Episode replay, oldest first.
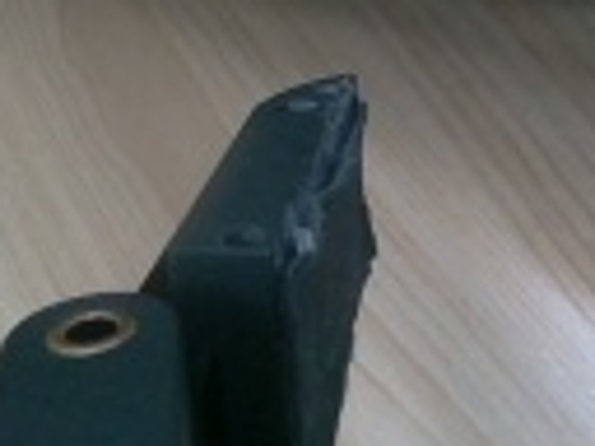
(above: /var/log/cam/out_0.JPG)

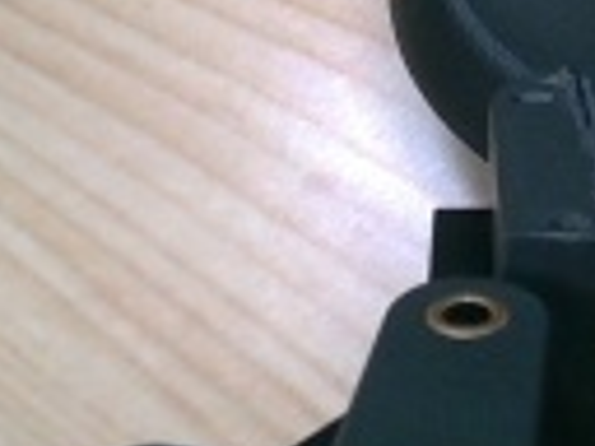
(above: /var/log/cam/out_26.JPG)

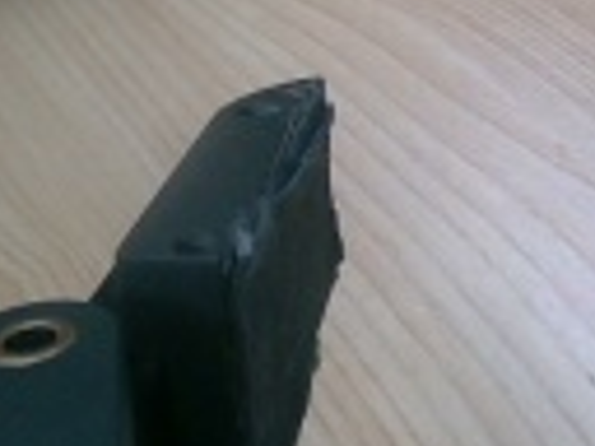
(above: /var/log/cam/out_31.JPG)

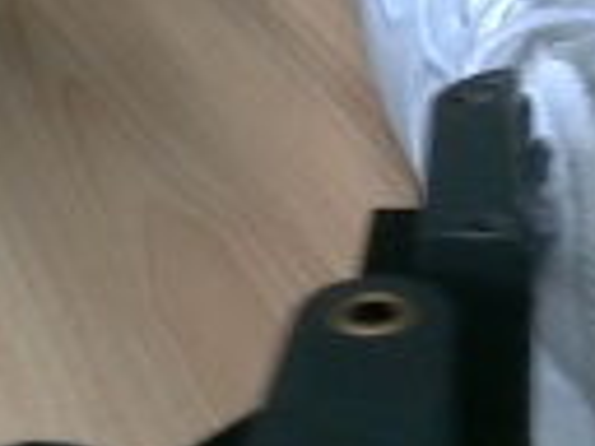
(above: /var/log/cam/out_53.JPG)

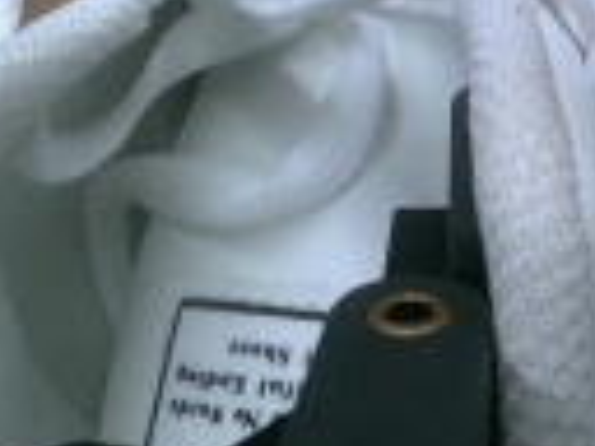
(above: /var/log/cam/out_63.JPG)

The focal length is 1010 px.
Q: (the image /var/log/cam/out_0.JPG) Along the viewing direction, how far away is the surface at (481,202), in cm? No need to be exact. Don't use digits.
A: twenty-one centimetres
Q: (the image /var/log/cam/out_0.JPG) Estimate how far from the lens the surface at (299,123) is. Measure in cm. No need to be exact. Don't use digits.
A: nine centimetres
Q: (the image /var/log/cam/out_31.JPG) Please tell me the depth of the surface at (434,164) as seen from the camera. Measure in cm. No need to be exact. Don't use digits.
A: twenty-four centimetres
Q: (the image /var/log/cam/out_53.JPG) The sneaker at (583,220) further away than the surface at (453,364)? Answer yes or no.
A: yes
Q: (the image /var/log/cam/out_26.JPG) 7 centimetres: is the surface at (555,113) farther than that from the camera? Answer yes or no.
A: yes
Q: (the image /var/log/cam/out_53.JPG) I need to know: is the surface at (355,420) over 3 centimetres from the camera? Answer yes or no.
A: yes
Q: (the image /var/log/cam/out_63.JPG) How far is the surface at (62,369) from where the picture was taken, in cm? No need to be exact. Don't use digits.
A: fourteen centimetres
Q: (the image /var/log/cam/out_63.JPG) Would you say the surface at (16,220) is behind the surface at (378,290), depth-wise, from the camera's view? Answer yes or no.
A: yes
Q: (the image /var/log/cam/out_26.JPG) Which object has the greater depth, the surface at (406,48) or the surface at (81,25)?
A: the surface at (81,25)
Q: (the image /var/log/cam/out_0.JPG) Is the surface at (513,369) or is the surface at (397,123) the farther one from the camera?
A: the surface at (397,123)
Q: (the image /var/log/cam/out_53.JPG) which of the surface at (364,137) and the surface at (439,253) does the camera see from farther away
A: the surface at (364,137)
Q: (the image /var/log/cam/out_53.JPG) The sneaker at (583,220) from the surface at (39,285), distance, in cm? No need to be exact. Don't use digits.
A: twenty centimetres
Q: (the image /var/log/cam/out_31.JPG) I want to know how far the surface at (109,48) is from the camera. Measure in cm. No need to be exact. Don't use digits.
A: thirty centimetres
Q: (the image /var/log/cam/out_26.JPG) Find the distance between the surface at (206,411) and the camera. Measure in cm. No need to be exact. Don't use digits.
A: thirteen centimetres
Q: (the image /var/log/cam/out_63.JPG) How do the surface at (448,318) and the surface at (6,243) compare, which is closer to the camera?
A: the surface at (448,318)
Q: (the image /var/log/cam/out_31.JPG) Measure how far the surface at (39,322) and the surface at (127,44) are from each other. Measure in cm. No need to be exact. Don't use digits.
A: twenty-three centimetres
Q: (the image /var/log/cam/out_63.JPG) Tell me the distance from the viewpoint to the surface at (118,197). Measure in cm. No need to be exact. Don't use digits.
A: fifteen centimetres
